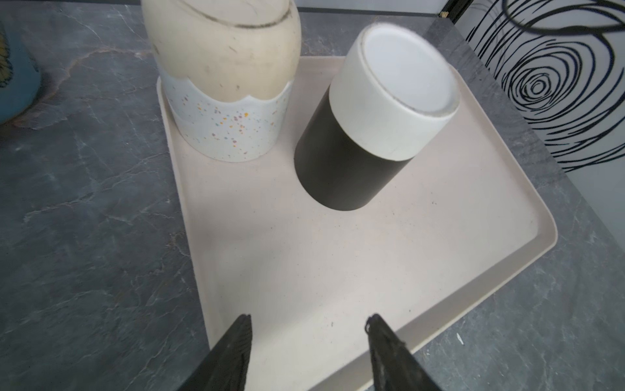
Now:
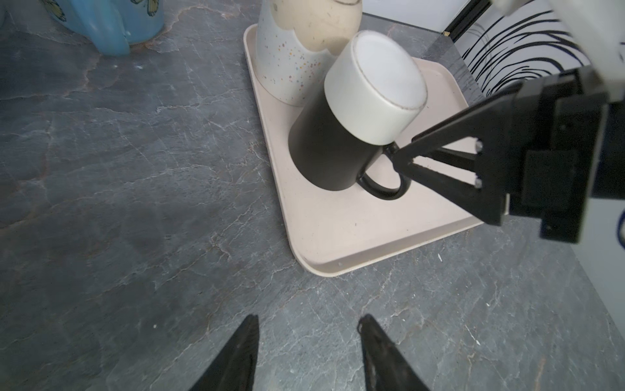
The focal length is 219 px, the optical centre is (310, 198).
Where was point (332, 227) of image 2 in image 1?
[296, 339]
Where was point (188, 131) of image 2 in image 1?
[73, 241]
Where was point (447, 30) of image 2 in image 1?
[445, 10]
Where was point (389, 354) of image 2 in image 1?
on the gripper
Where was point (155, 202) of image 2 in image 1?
[7, 376]
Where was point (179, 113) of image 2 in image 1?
[60, 215]
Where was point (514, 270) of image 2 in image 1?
[566, 327]
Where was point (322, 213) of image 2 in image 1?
[279, 320]
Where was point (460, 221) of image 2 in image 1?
[483, 275]
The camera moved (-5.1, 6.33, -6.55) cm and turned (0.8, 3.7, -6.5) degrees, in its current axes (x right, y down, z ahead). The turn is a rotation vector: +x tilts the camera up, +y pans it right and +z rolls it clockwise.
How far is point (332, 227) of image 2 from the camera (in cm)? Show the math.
Match in image 1: (296, 339)
Lens distortion: small, but non-square pixels can throw off triangulation
Depth ≈ 21.2 cm
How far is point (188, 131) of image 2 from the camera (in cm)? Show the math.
Match in image 1: (73, 241)
Lens distortion: small
Corrected for the turn = (73, 241) rotated by (-0.8, -3.7, 6.5) degrees = (35, 218)
Shift in x = 35 - 188 = -153 px
Pixels from centre = 35 - 310 = -275 px
Depth = (focal length × move right - pixels from centre × move ahead) / shift = (219 × (-5.1) - (-275) × (-6.55)) / (-153) = (-1116.9 - 1801.25) / (-153) = -2918.15 / (-153) = 19.1 cm
